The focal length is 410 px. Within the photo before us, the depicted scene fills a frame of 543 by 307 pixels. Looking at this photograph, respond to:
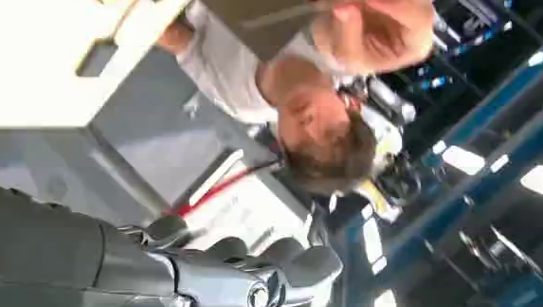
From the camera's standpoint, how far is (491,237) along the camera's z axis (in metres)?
2.099

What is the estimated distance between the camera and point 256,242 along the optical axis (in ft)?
20.712

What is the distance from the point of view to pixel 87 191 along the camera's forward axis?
148.6 centimetres

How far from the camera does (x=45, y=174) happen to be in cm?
152.5

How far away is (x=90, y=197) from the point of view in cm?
148.7

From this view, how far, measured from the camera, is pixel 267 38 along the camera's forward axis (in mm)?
446

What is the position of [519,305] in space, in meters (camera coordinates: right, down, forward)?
(1.118, 0.688, 1.989)

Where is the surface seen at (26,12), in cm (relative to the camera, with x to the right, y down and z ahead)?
(-28.3, -16.2, 44.0)

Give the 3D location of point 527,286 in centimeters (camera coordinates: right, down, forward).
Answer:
(114.2, 59.7, 197.1)

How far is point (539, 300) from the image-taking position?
198.7 cm

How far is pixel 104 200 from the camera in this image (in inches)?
58.64

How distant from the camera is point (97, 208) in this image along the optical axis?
1.488 meters
